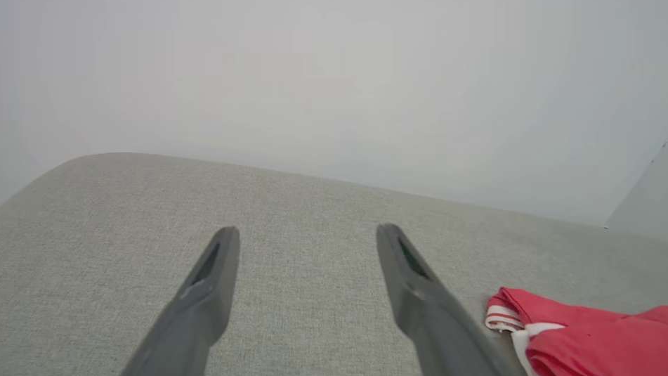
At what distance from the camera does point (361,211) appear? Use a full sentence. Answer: Along the camera's viewing axis, point (361,211) is 16.0in out.
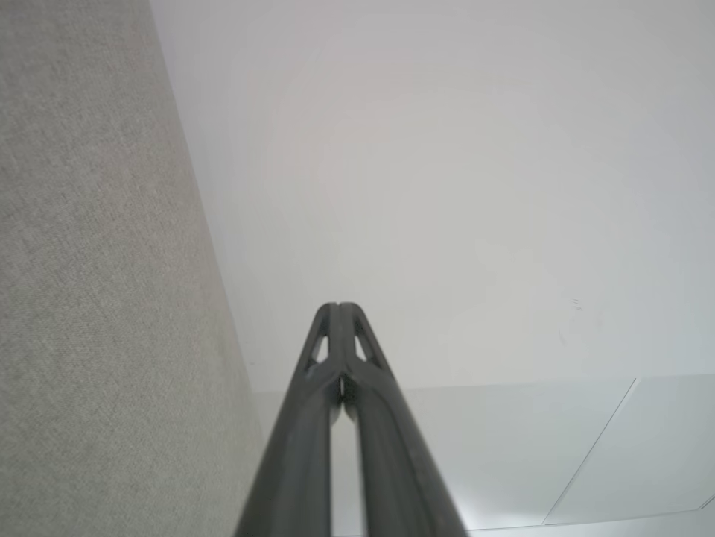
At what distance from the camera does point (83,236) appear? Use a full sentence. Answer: Along the camera's viewing axis, point (83,236) is 7.6in out.
